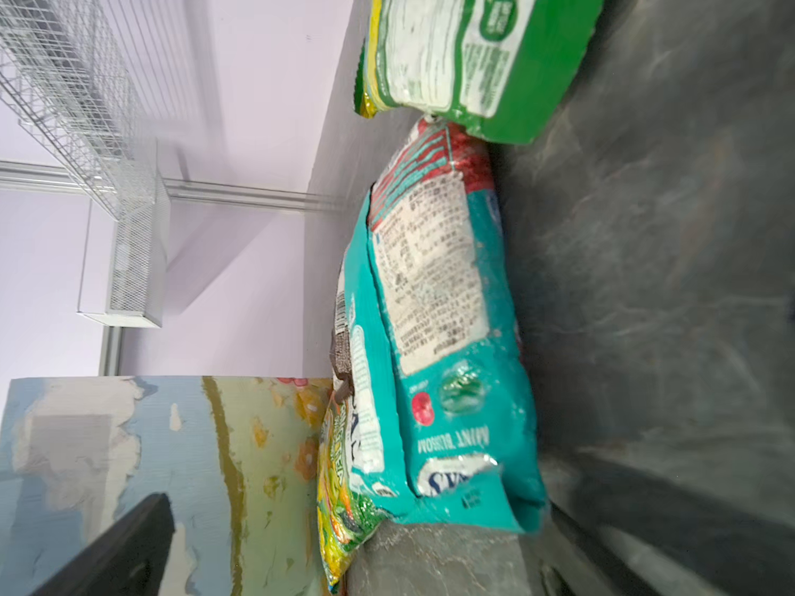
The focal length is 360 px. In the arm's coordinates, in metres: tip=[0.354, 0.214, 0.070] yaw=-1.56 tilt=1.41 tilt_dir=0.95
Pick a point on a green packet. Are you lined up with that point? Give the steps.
Green packet: at (479, 63)
Going straight down, the gripper lands at: (454, 502)
Gap right in the image ≈ 0.020 m
Gap up in the image ≈ 0.114 m
Image right, in the arm's axes = (cos(yaw), sin(yaw)) = (cos(-1.56), sin(-1.56)) = (0.011, -1.000)
Image up, in the arm's axes = (-sin(yaw), cos(yaw)) = (1.000, 0.011)
Move = gap right × image right + gap up × image up = 0.020 × (0.011, -1.000) + 0.114 × (1.000, 0.011) = (0.114, -0.019) m
Target = tip + move = (0.354, 0.214) + (0.114, -0.019) = (0.468, 0.195) m
Length of the move = √(0.114² + (-0.019)²) = 0.116 m
Lined up (within 0.02 m)? 0.116 ≥ 0.02, so no
